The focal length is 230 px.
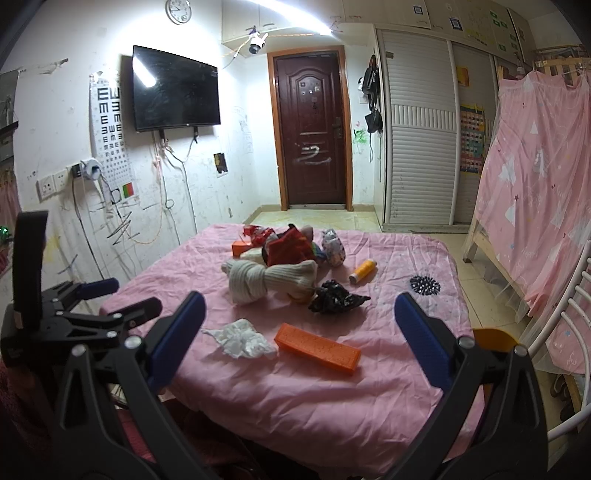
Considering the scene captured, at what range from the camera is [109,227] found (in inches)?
33.54

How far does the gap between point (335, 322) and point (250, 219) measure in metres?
2.482

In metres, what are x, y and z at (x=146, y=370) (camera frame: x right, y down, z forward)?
(-0.051, 0.046, 0.052)

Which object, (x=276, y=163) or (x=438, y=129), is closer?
(x=438, y=129)

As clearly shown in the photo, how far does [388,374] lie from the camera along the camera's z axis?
0.615 ft

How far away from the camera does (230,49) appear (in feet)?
5.871

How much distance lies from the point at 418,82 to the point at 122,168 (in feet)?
7.652

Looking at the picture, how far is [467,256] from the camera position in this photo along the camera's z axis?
150.1 centimetres

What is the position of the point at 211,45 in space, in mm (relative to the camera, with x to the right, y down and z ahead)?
(-813, -1741, 1462)

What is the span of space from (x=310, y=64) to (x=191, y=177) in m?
1.972

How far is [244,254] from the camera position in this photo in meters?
0.386

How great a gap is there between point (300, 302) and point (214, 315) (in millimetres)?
125

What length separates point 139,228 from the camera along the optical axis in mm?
1072

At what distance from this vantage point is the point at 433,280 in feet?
1.040

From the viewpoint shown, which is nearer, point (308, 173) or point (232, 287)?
point (232, 287)

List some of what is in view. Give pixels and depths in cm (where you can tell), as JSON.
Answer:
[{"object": "orange box", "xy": [318, 349], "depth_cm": 21.1}, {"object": "crumpled black wrapper", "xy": [334, 297], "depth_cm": 27.3}, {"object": "pink cloth", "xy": [369, 391], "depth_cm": 17.4}, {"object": "orange bottle", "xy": [363, 270], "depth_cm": 34.7}, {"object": "crumpled white tissue", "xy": [242, 338], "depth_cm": 22.3}, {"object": "pink curtain", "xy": [536, 207]}]

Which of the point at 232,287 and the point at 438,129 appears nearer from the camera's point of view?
the point at 232,287

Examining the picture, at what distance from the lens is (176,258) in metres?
0.443
